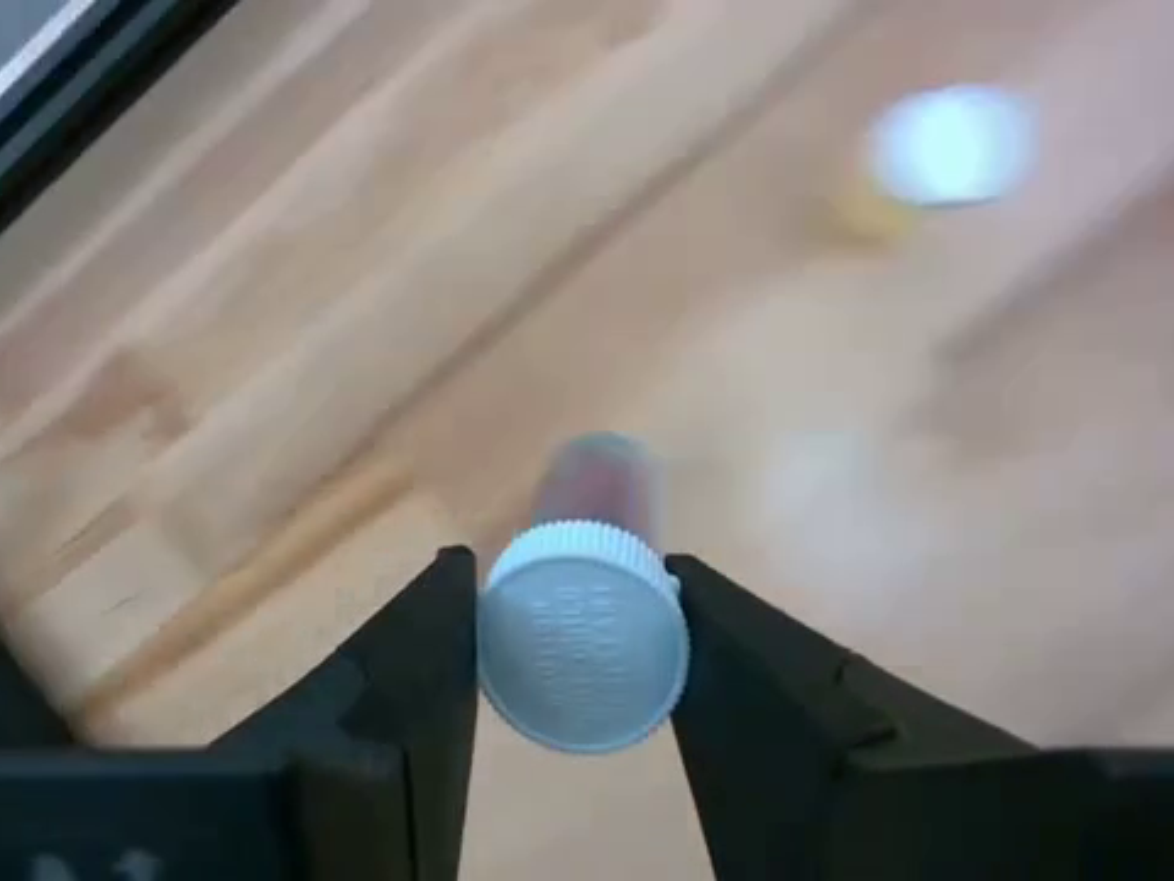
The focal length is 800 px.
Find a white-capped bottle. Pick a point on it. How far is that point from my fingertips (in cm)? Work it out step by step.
Where the fingertips would meet: pixel (571, 586), depth ≈ 11.0 cm
White-capped bottle: pixel (583, 642), depth ≈ 9.0 cm
Forward = object depth - fingertip depth = 9.0 - 11.0 = -2.0 cm
Right of the fingertips ≈ 0.0 cm
Down from the fingertips ≈ 0.3 cm
Total distance = √(forward² + right² + down²) = √((-2.0)² + 0.0² + 0.3²) = 2.0 cm
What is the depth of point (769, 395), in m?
0.248
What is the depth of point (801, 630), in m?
0.081
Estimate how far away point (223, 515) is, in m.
0.272
